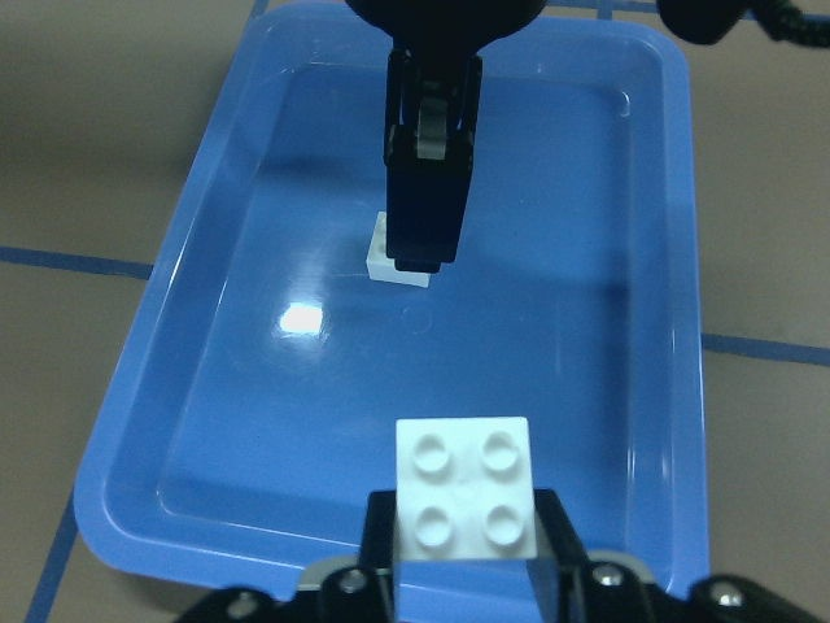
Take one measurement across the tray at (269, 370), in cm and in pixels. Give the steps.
Actual size ~ 26.7 cm
Edge pixels: (142, 302), (697, 293)
Size in pixels = sqrt((697 - 142)**2 + (302 - 293)**2) = 555 px
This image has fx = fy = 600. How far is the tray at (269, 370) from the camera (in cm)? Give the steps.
Distance from the camera = focal length * actual size / size in pixels = 600 * 26.7 / 555 = 28.9 cm
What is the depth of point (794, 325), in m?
0.307
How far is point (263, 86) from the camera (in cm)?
37.3
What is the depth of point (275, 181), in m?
0.358
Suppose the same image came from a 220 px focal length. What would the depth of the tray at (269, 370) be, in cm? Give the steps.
Distance from the camera = focal length * actual size / size in pixels = 220 * 26.7 / 555 = 10.6 cm
